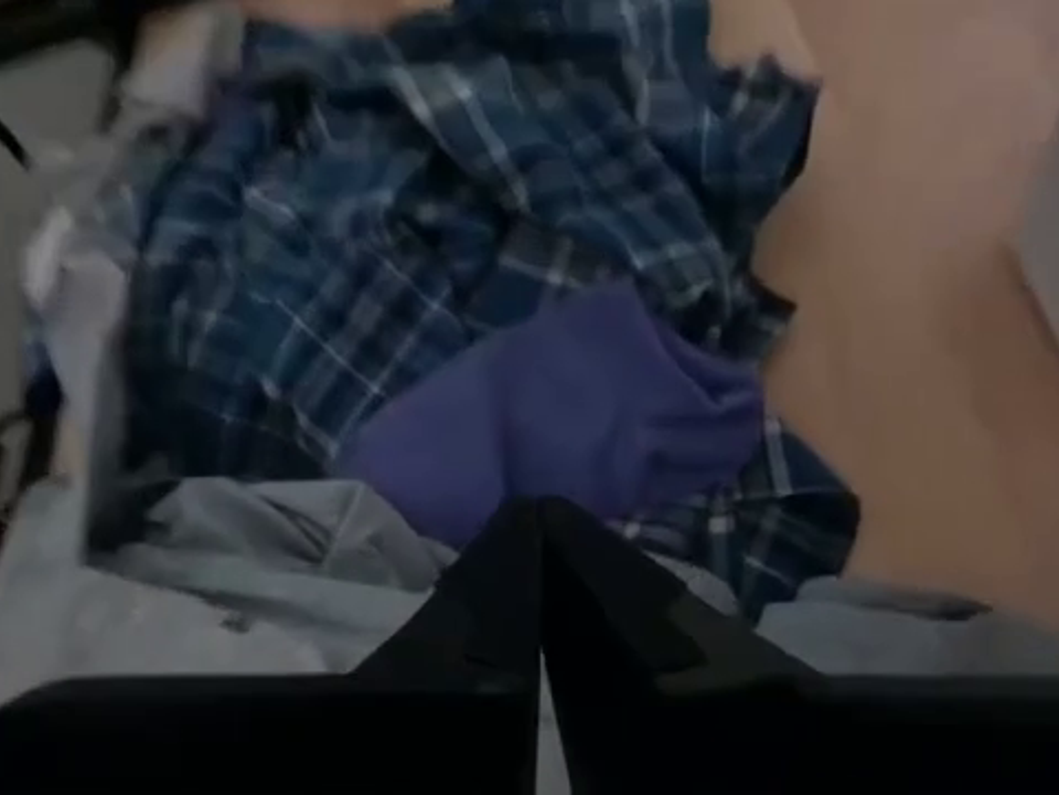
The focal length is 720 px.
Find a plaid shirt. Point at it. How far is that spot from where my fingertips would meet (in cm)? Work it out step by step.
Where the fingertips would meet: pixel (539, 523), depth ≈ 10.9 cm
Plaid shirt: pixel (455, 166), depth ≈ 27.3 cm
Ahead = object depth - fingertip depth = 27.3 - 10.9 = 16.4 cm
Right of the fingertips ≈ -1.6 cm
Down from the fingertips ≈ -10.8 cm
Straight-line distance = √(ahead² + right² + down²) = √(16.4² + (-1.6)² + (-10.8)²) = 19.7 cm
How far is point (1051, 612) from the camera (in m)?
0.236
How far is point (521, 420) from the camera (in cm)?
26.3
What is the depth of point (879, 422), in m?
0.277
